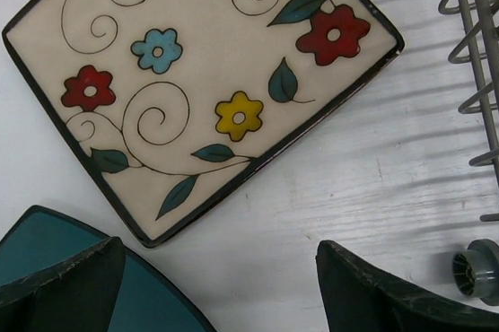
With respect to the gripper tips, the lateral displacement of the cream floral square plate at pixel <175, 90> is 3.5 cm left.
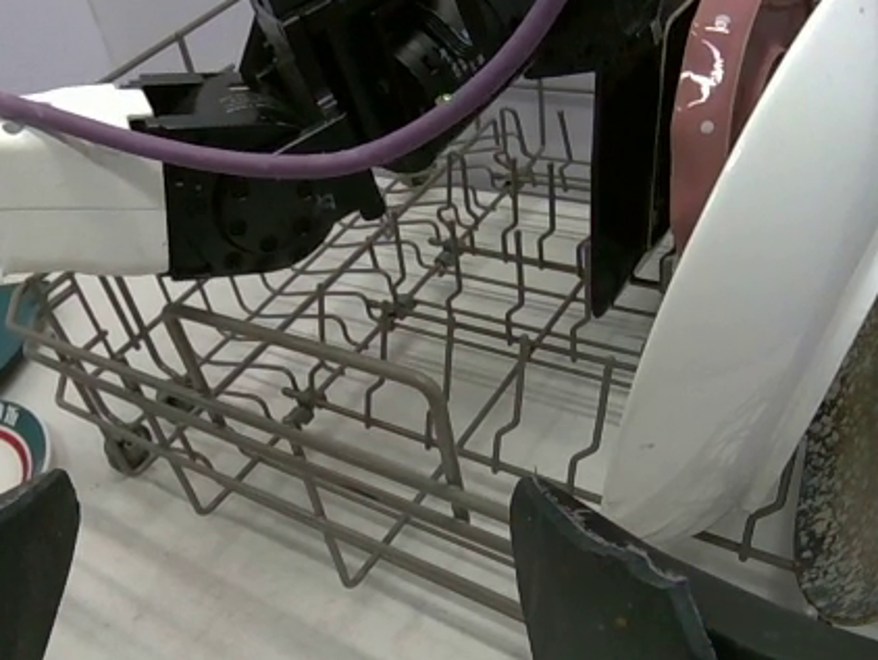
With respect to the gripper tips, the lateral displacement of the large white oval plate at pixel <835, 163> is 11.8 cm right.
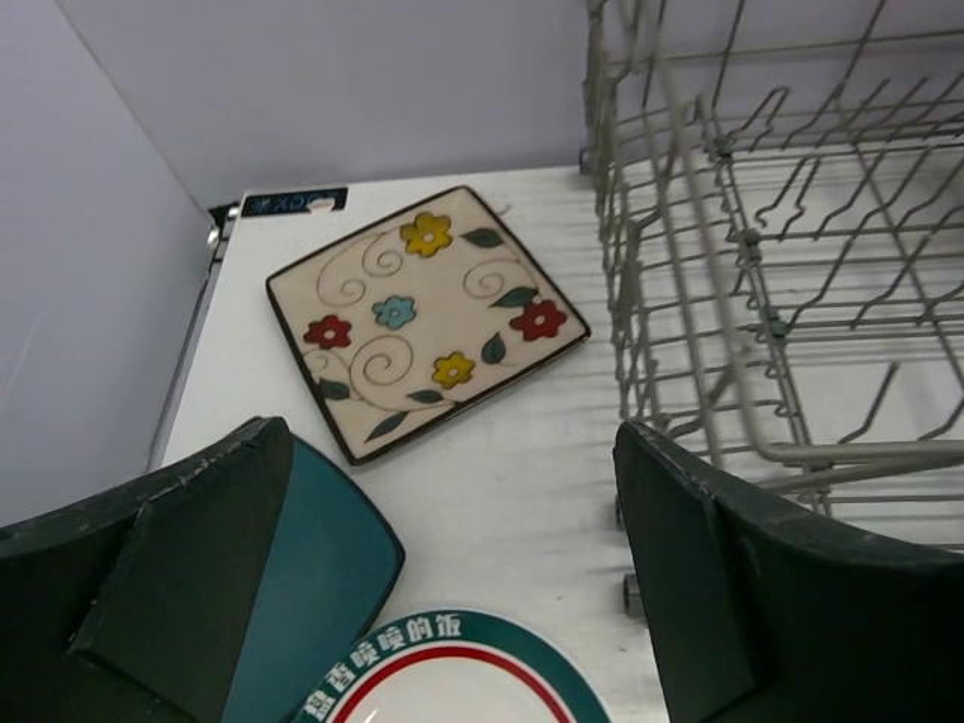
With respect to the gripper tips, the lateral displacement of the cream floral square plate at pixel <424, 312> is 3.6 cm left.
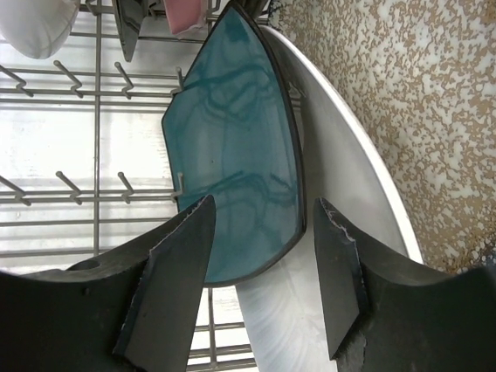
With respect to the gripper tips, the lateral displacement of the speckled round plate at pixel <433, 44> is 8.5 cm right.
